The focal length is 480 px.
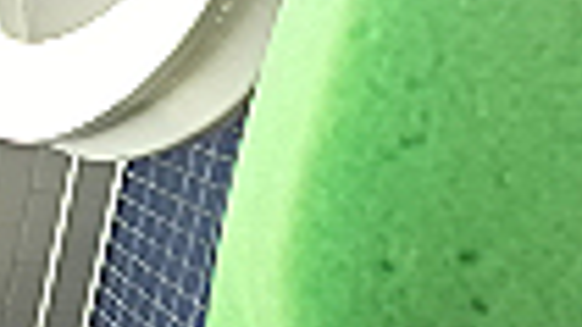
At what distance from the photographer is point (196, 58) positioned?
0.857 ft

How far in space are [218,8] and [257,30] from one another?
27mm

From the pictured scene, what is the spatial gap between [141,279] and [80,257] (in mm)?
163

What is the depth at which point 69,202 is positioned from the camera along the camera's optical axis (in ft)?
3.09

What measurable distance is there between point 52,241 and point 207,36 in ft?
2.81

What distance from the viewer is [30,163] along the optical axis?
0.87 meters

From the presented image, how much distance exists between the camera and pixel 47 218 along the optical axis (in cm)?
92.2

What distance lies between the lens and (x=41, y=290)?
0.95 m

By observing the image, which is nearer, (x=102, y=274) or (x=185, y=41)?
(x=185, y=41)

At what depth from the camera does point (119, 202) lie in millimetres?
1003

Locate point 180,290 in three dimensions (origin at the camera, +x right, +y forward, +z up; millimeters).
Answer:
(-203, 865, -234)

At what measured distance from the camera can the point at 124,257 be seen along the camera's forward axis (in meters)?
0.97

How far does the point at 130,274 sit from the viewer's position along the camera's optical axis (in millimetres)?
957

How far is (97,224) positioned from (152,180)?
0.583 feet

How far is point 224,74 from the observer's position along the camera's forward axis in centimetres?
27.3

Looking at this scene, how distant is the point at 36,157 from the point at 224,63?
29.87 inches

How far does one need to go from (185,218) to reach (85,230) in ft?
0.86

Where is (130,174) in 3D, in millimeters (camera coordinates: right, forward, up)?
(-336, 987, -23)

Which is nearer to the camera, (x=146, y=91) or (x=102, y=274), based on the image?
(x=146, y=91)

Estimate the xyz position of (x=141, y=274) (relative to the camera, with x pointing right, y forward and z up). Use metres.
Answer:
(-0.298, 0.934, -0.221)
